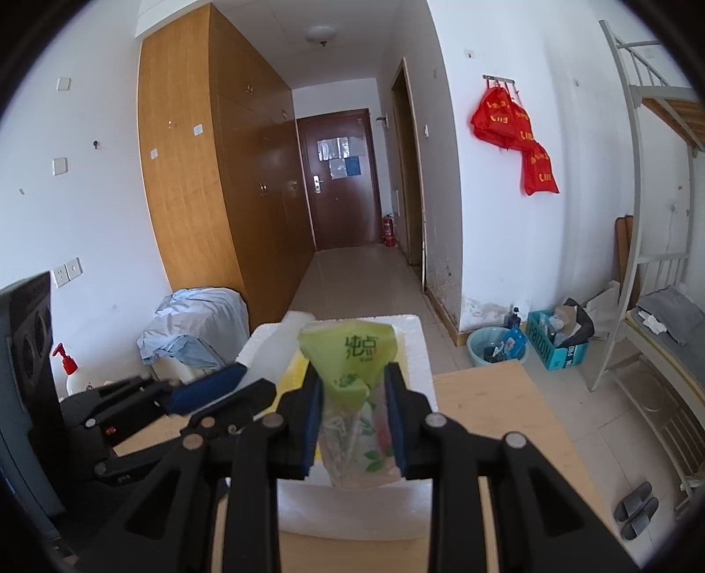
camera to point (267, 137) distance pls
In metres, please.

2.021 metres

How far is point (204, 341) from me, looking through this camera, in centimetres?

114.6 centimetres

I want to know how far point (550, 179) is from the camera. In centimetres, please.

103.5 centimetres

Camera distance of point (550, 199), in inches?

45.9 inches

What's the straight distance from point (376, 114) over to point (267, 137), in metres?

1.910 metres

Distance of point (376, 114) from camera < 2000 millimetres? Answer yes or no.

no

